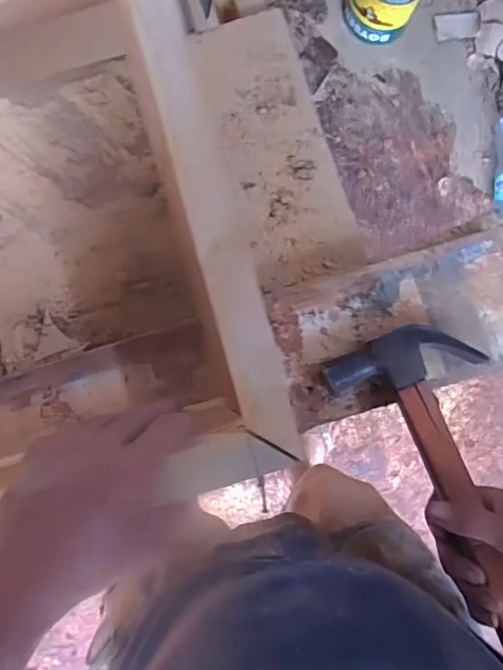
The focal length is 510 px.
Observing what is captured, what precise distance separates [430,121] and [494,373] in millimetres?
650

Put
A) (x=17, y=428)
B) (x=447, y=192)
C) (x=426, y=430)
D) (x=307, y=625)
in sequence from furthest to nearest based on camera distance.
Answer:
(x=447, y=192)
(x=17, y=428)
(x=426, y=430)
(x=307, y=625)

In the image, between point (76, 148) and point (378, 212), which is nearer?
point (76, 148)

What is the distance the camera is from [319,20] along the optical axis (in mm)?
1253

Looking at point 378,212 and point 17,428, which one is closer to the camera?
point 17,428

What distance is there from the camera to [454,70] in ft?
4.075

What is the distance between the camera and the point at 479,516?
1.182 feet

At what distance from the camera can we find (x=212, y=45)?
0.453 m

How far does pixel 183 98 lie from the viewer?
0.326 metres

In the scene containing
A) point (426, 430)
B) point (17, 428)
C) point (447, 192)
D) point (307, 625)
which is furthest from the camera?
point (447, 192)

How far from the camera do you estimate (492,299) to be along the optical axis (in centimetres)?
41.9

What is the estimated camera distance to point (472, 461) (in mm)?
1234

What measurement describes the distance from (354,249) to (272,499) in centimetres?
92.5

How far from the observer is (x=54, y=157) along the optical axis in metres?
0.453

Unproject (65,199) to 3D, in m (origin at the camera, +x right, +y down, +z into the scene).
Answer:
(-0.165, -0.121, 0.451)

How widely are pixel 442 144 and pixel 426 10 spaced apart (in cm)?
34.7

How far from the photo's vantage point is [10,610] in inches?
11.28

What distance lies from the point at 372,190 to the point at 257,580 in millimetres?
1090

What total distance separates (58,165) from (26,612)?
34.8cm

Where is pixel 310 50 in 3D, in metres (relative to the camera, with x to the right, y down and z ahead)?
(0.150, -0.723, 1.246)

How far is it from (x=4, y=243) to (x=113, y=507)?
27.5cm

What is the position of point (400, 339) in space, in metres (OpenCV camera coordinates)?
(0.118, 0.004, 0.395)

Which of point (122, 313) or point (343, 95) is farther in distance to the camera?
point (343, 95)
